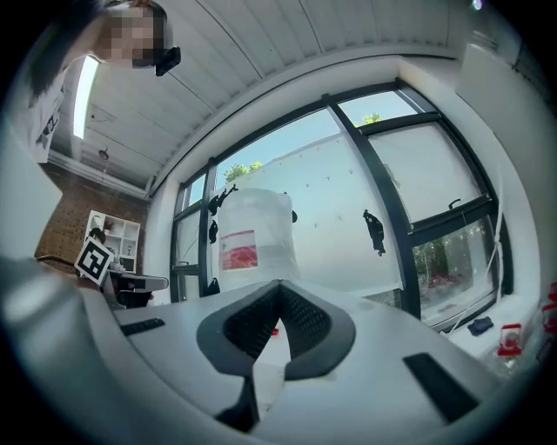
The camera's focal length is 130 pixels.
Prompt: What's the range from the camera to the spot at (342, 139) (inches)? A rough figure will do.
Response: I'd estimate 38 in.

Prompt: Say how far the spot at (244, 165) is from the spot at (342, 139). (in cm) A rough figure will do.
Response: I'd say 109 cm.

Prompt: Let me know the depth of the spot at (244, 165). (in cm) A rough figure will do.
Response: Approximately 149 cm.

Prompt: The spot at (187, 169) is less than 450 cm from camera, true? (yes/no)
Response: Yes.

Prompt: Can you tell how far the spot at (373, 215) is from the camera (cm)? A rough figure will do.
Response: Its depth is about 74 cm.

